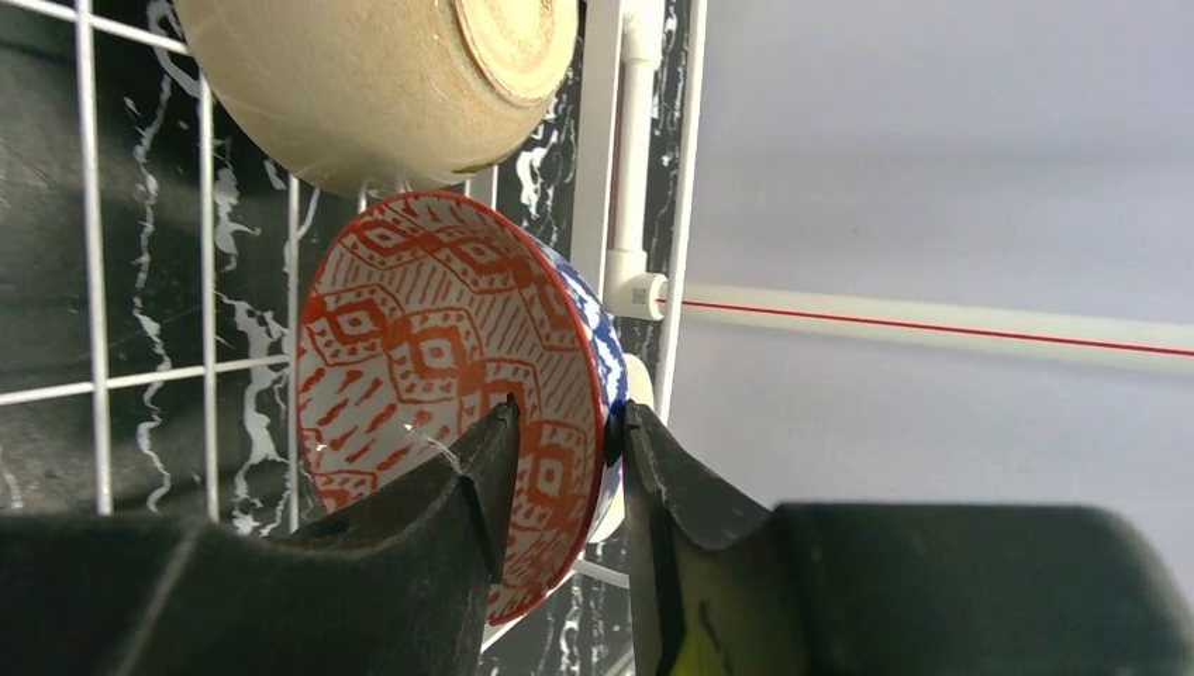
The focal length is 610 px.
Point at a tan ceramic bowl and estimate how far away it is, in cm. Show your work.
Pixel: (387, 92)
Opposite edges: (217, 97), (552, 97)
Span in pixels = 552 - 217 = 335 px
Real span ≈ 8.9 cm
Depth = focal length × real span / span in pixels = 610 × 8.9 / 335 = 16.2 cm
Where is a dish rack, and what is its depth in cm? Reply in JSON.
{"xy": [603, 42], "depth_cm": 21.8}
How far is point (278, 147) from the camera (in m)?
0.164
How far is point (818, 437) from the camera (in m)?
0.576
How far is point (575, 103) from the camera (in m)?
0.398
